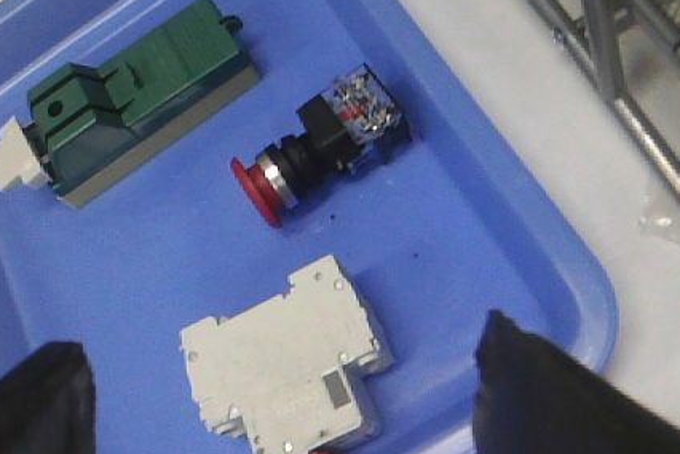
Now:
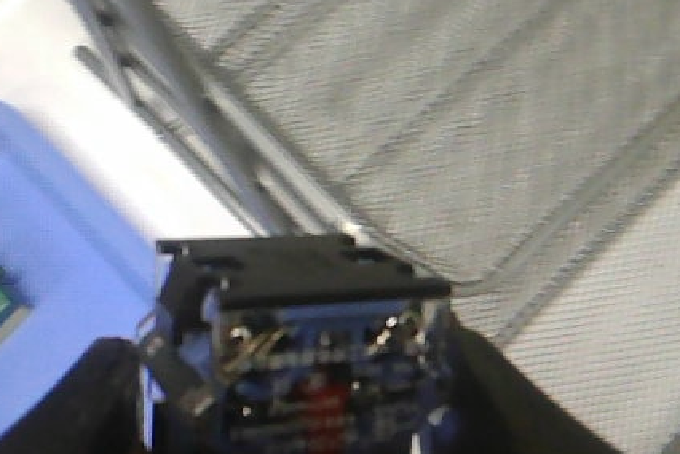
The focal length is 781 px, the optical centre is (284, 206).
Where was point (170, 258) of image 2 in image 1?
on the gripper
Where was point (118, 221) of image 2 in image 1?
out of view
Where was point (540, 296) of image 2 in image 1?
out of view
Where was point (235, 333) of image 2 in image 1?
moved
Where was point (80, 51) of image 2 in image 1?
out of view
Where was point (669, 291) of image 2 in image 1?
out of view
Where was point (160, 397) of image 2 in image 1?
on the gripper
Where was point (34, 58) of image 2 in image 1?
out of view
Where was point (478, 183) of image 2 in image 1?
out of view
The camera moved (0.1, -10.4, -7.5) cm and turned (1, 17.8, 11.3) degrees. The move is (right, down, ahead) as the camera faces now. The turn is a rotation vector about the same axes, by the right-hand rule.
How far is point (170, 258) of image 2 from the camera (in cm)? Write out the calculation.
In image 1: it moves with the camera, so can't triangulate
Depth by eye ≈ 11.2 cm
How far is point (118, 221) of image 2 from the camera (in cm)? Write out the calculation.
In image 1: out of view, so can't triangulate
Depth by eye ≈ 43.6 cm
